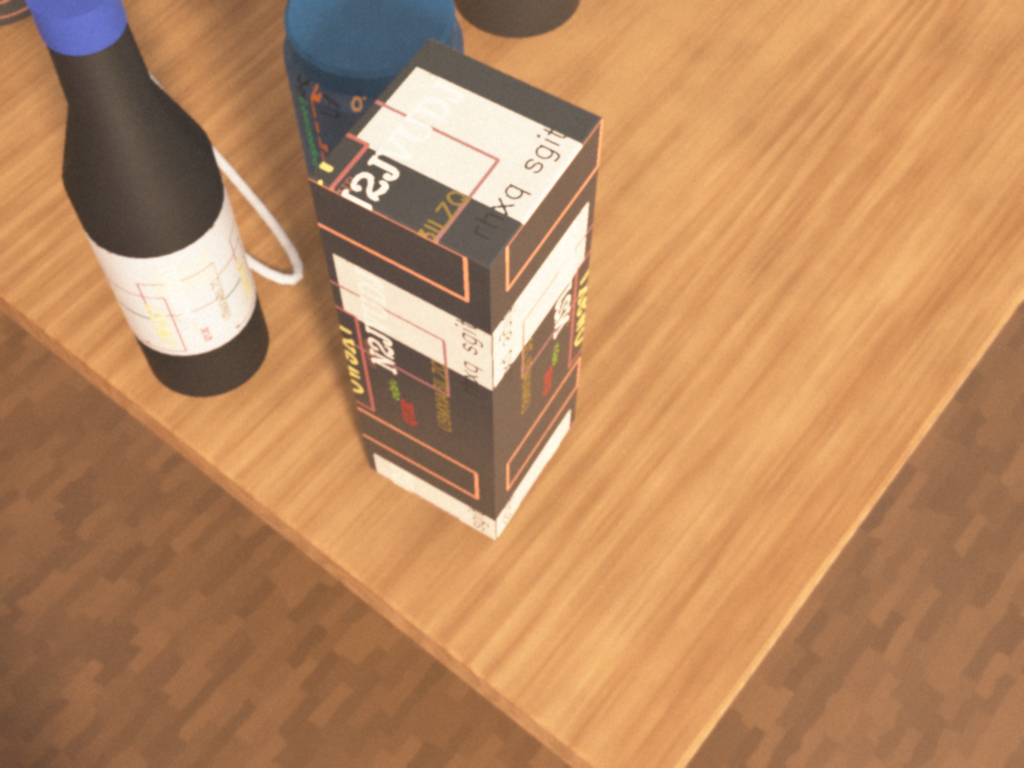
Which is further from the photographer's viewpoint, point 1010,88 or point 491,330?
point 1010,88

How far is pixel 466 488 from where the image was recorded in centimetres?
55.2

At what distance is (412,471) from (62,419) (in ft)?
3.65

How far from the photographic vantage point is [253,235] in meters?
0.67

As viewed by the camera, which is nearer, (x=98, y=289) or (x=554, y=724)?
(x=554, y=724)

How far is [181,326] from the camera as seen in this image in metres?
0.56

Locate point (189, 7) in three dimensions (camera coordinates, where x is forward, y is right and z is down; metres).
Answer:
(0.746, -0.187, -0.218)

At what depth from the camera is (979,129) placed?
70.2cm

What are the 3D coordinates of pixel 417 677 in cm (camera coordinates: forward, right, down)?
(140.8, -10.3, 32.0)

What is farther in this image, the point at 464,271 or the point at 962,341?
the point at 962,341

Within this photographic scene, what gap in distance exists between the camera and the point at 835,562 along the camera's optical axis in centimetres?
147.5

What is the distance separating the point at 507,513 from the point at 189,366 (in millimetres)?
161

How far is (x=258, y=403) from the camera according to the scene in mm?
618

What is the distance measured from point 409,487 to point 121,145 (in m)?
0.20

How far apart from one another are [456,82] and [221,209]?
0.472ft

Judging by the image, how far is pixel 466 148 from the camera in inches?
16.48

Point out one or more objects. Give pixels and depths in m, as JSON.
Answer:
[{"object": "bottle", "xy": [152, 205], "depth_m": 0.496}]

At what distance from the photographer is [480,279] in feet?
1.32
